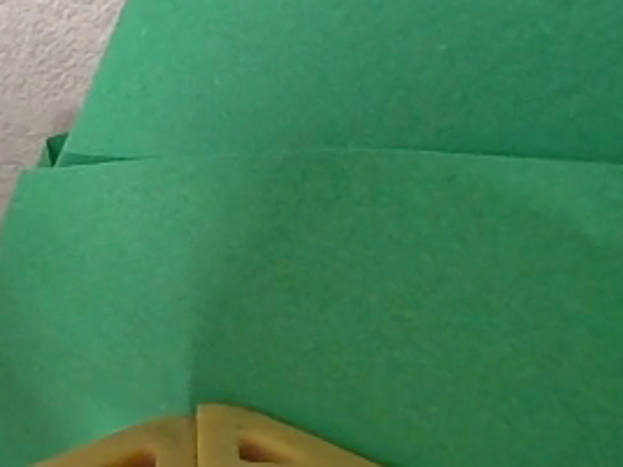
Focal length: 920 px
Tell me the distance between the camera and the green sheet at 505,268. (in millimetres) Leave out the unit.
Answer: 68
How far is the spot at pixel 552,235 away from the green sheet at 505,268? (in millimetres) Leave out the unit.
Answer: 5
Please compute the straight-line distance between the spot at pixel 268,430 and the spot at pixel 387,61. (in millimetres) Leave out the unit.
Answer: 39
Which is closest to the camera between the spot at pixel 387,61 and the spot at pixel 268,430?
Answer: spot at pixel 387,61
